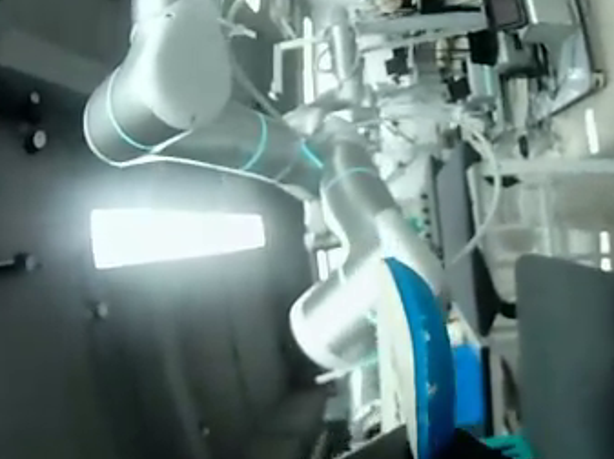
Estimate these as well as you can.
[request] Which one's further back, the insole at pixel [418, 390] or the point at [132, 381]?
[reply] the point at [132, 381]
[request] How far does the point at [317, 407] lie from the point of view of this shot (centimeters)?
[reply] 523.2 cm
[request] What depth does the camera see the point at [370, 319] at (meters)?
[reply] 0.385 m
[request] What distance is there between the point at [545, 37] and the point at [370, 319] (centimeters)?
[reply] 177.6 cm
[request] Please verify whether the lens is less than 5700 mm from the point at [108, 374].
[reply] yes
